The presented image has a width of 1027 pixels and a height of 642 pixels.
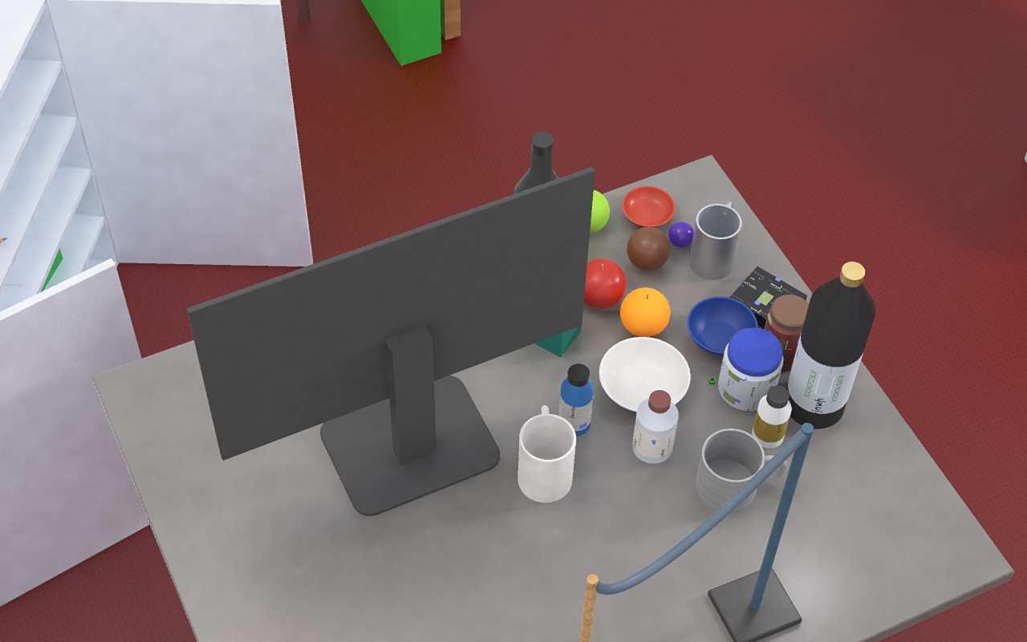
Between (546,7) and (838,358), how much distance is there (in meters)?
1.753

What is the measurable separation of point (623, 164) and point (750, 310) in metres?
1.090

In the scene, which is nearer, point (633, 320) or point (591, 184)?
point (591, 184)

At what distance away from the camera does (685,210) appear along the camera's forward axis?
8.629 ft

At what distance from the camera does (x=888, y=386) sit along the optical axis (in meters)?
3.193

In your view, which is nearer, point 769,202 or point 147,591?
point 147,591

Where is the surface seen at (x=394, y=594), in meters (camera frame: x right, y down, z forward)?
(-0.158, 0.363, 2.227)

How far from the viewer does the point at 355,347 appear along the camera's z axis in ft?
6.940

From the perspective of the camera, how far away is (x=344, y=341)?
2095 mm

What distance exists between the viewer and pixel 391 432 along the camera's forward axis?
2.364 m

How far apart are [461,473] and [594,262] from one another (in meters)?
0.387

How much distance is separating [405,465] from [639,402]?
350mm

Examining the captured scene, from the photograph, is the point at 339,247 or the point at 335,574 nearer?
the point at 335,574

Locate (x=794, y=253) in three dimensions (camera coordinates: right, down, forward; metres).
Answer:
(0.568, -0.135, 3.381)

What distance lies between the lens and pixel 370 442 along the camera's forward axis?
2354 mm

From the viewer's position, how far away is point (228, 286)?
10.845 ft

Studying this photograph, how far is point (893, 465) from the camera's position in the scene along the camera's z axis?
7.744 ft
